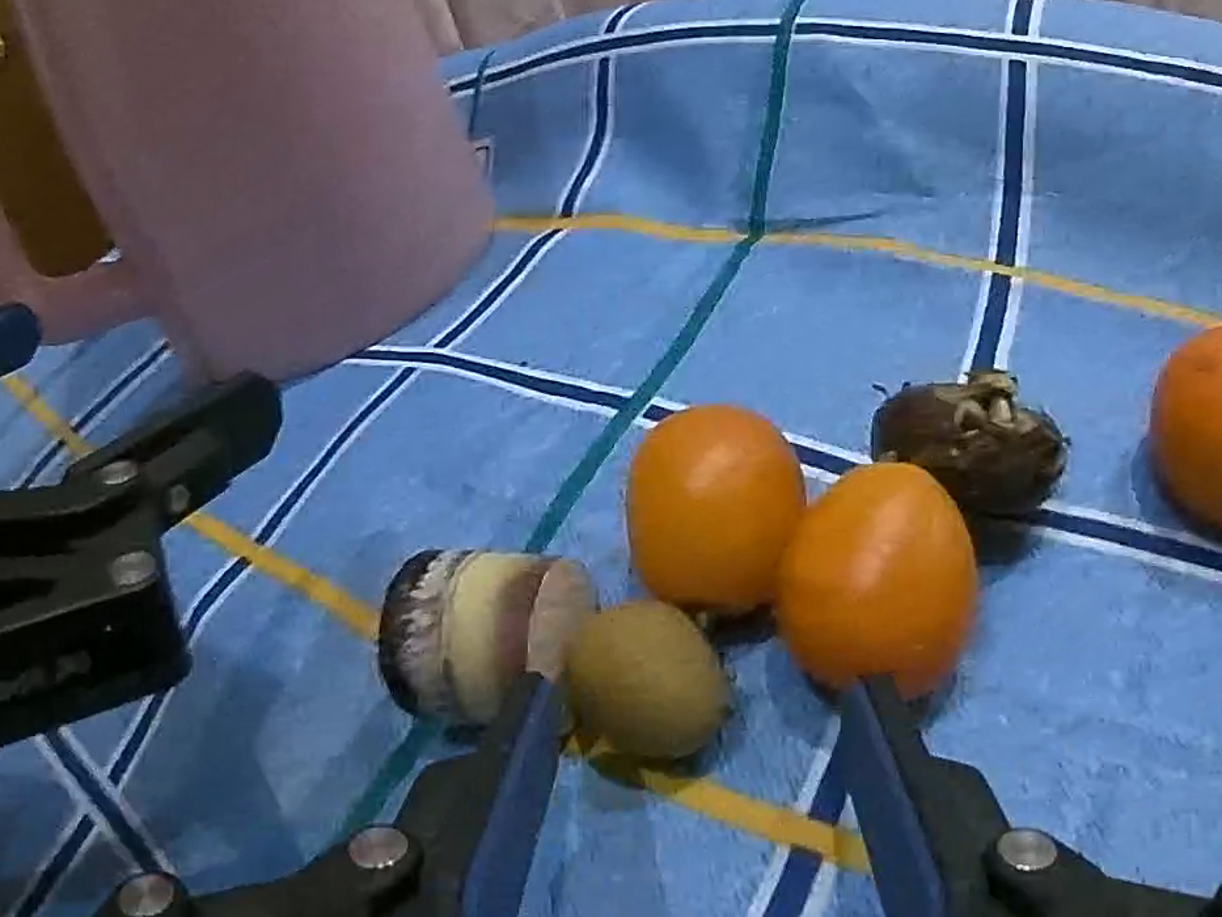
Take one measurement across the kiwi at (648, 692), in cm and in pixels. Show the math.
True size ≈ 2.9 cm
Endpoints: (626, 603), (667, 767)
Size in pixels = √((667 − 626)² + (767 − 603)²) = 169 px
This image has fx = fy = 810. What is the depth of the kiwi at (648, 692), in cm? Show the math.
Distance = focal length × true size / size in pixels = 810 × 2.9 / 169 = 13.9 cm
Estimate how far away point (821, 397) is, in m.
0.19
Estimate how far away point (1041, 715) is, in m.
0.13
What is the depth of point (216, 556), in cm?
18.9
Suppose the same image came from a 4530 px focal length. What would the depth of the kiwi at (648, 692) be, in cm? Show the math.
Distance = focal length × true size / size in pixels = 4530 × 2.9 / 169 = 77.7 cm
